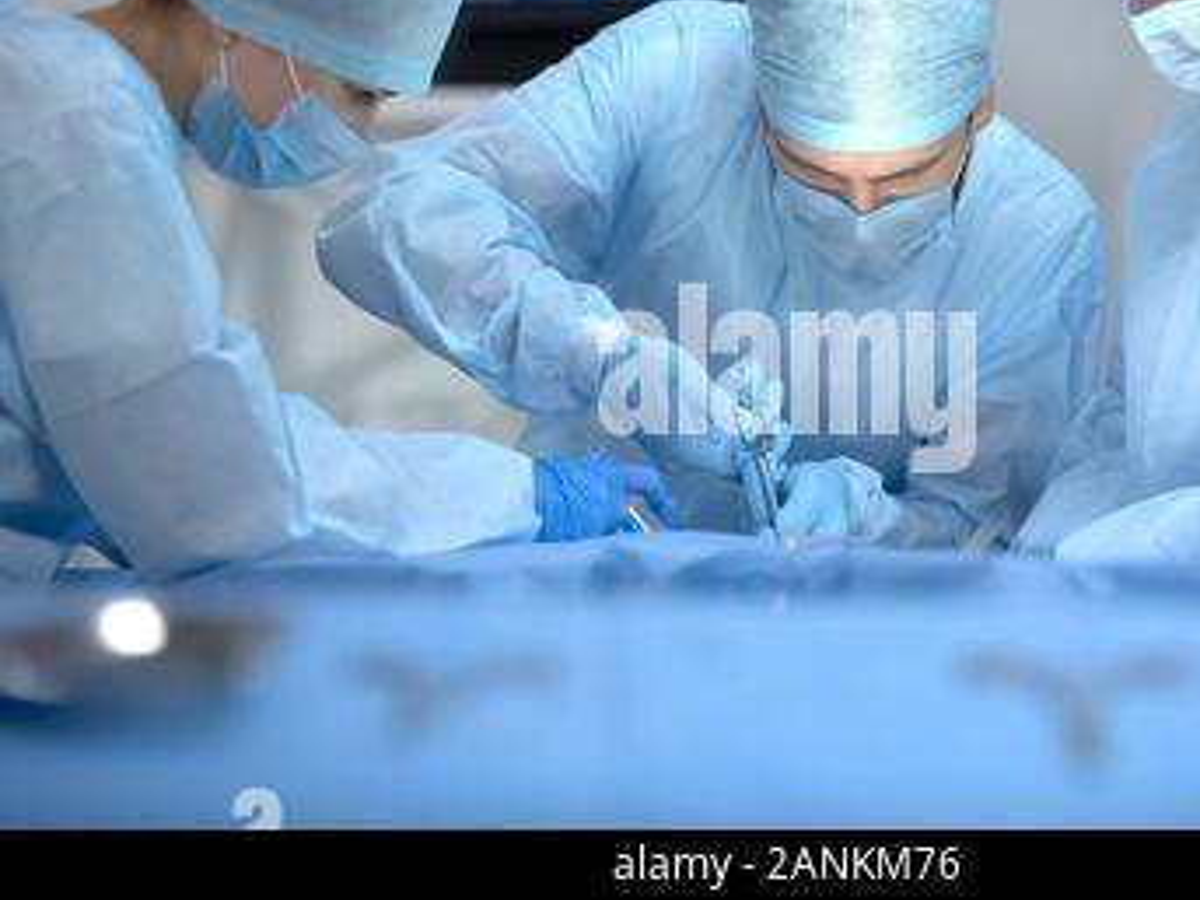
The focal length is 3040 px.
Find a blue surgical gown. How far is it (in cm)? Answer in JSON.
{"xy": [715, 225], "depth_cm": 255.6}
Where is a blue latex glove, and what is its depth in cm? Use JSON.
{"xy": [687, 407], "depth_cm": 243.5}
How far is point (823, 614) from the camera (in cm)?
218.5
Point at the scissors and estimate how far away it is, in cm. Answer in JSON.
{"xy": [760, 471], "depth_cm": 246.0}
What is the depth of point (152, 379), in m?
2.215
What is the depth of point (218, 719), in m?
2.180
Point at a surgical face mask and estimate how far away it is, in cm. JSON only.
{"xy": [876, 229], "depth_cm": 255.0}
